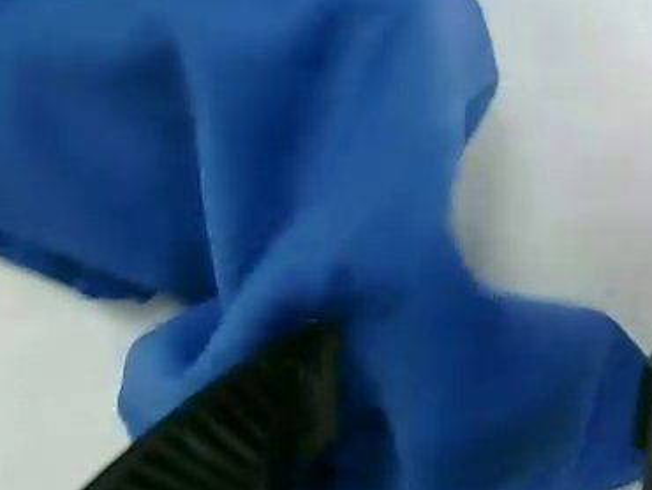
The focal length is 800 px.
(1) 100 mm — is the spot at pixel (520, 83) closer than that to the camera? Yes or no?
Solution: No.
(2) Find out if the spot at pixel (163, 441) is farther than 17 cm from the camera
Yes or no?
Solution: No.
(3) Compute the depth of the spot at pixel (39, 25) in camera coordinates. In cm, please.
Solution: Approx. 15.1 cm.
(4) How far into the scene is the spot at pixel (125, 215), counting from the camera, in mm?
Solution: Approx. 168 mm.
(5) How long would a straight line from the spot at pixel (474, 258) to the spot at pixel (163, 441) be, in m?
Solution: Approx. 0.092 m.
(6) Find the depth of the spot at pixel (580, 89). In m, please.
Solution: Approx. 0.160 m.
